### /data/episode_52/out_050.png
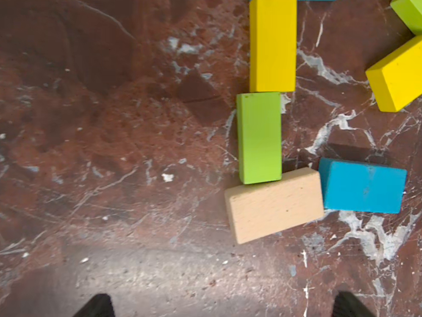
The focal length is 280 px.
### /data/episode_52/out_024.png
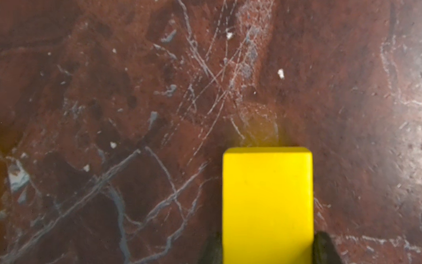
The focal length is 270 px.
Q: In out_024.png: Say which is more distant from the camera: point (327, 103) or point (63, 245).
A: point (63, 245)
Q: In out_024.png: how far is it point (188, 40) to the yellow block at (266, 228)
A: approx. 2.9 inches
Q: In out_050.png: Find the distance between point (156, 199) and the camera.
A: approx. 6.9 inches
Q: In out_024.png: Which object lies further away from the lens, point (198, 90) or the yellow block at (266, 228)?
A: point (198, 90)
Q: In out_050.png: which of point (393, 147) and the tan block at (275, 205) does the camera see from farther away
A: point (393, 147)
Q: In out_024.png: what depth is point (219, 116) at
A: approx. 4.4 inches
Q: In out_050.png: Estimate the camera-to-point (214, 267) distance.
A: approx. 7.5 inches
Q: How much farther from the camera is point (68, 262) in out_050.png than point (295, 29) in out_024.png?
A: 2.9 inches
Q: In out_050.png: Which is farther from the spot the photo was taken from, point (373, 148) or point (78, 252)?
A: point (373, 148)
